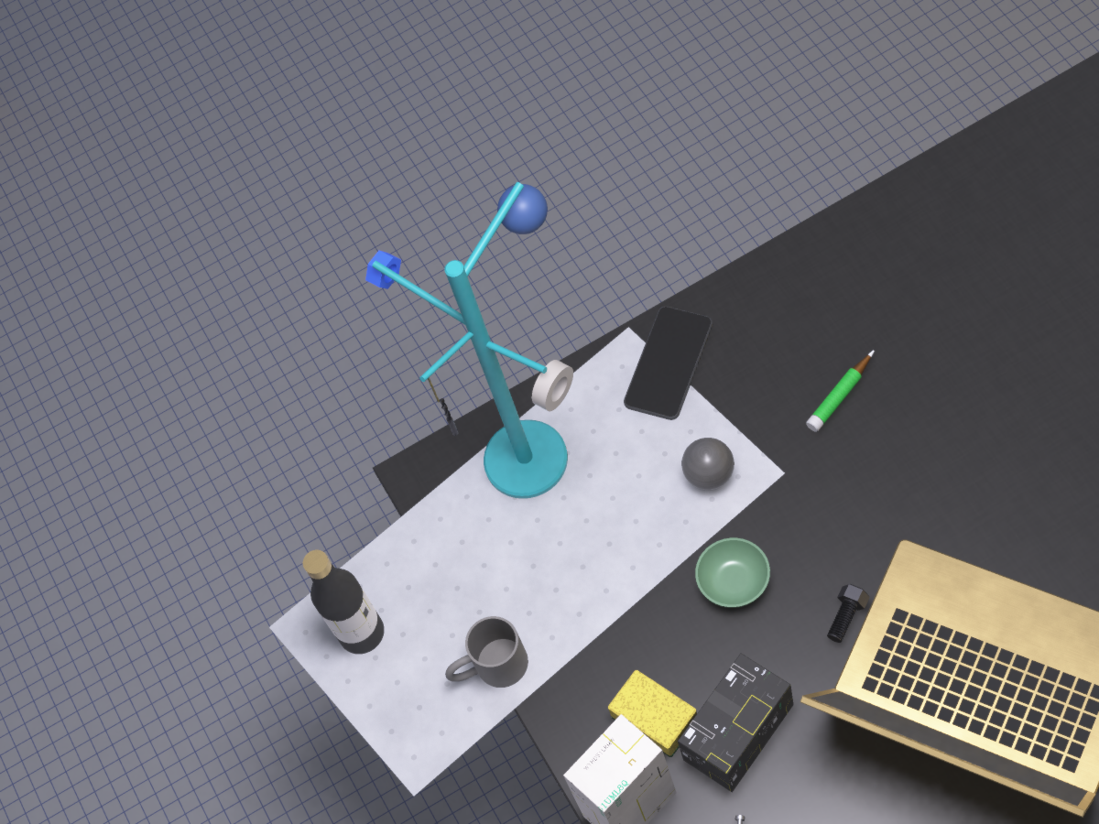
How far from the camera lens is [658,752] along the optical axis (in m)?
2.29

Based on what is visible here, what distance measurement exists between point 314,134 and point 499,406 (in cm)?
139.6

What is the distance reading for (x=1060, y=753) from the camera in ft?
7.79

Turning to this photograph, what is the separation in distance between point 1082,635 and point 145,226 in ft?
6.46

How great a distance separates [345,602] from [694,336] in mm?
601

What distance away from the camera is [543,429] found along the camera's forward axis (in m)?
2.67

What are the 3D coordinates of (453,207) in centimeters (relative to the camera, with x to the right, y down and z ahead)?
(-17.0, -36.4, 363.2)

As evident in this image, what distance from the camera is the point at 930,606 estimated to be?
2479 millimetres

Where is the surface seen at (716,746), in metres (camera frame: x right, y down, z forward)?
(0.194, 0.389, 2.375)

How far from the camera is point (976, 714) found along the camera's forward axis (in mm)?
2409

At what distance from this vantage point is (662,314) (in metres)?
2.72

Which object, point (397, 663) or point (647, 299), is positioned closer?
point (397, 663)

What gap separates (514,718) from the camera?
10.446 feet

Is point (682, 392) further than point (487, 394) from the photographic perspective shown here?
No

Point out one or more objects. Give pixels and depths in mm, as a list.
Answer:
- laptop [978,676]: 2430 mm

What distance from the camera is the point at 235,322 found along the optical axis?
359.2 cm

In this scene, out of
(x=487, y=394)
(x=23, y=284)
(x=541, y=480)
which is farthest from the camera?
(x=23, y=284)

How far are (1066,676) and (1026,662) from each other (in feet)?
0.16
